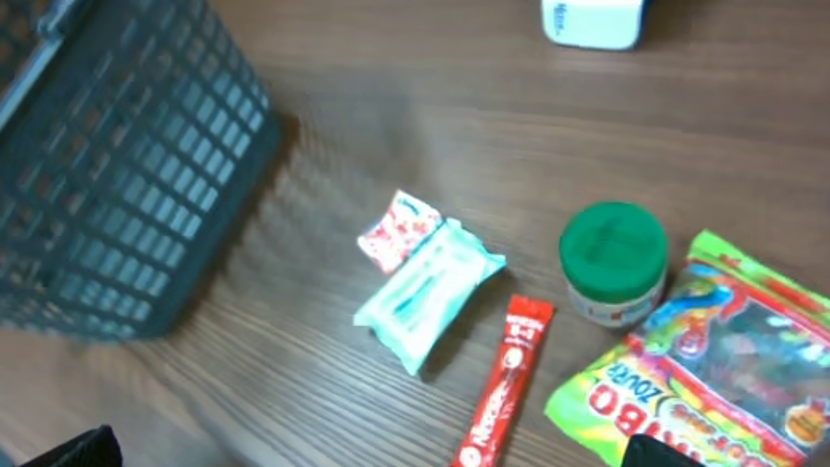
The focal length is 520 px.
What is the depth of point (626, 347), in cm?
36.7
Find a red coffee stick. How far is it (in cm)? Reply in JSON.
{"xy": [528, 315], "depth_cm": 42.6}
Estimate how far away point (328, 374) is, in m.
0.490
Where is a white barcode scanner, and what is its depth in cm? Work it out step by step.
Pixel: (593, 8)
Opposite edges: (543, 14), (644, 14)
Apparent size = 644 − 543 = 101 px
Actual size ≈ 8.8 cm
Depth = focal length × actual size / apparent size = 520 × 8.8 / 101 = 45.3 cm
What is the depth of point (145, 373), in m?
0.589
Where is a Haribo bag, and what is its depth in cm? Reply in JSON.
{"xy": [747, 371], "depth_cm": 32.8}
